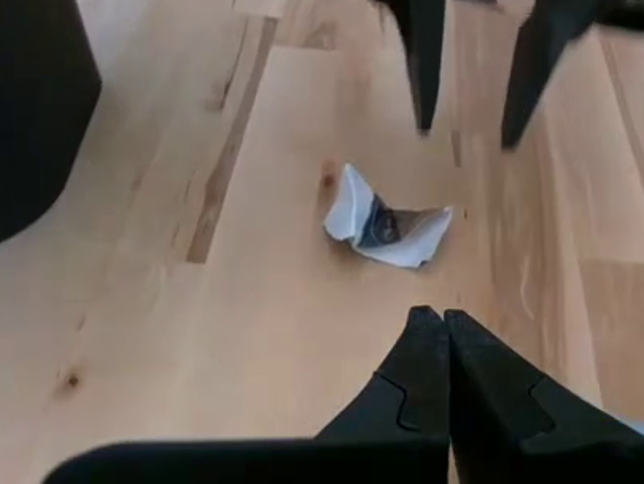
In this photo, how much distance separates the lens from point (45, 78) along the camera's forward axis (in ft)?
0.84

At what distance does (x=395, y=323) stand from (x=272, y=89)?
0.543 feet

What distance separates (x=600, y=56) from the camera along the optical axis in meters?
0.32

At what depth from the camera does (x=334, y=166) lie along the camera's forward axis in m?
0.28

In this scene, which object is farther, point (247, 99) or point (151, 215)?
point (247, 99)

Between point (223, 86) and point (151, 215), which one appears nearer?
point (151, 215)

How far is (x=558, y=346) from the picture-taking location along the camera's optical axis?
0.21 metres

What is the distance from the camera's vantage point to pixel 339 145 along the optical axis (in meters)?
0.28

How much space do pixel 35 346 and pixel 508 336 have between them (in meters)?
0.20

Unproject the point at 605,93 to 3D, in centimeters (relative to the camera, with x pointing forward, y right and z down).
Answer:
(30.0, 17.7, -9.4)

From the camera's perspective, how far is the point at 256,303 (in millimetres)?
232

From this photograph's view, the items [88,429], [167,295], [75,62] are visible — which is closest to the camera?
[88,429]

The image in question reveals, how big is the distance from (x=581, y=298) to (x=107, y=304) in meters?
0.21

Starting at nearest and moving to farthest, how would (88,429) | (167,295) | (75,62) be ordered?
(88,429)
(167,295)
(75,62)

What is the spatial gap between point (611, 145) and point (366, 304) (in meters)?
0.17

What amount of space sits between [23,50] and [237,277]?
0.431 feet

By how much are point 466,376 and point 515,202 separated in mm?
202

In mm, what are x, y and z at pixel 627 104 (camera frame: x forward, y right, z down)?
(294, 188, -86)

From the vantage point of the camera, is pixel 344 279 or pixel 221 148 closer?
pixel 344 279

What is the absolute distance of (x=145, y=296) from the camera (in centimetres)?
23.8

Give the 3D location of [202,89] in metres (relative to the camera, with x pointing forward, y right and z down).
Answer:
(0.314, -0.068, -0.089)

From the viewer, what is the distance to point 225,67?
325 millimetres

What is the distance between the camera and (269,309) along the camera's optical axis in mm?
230
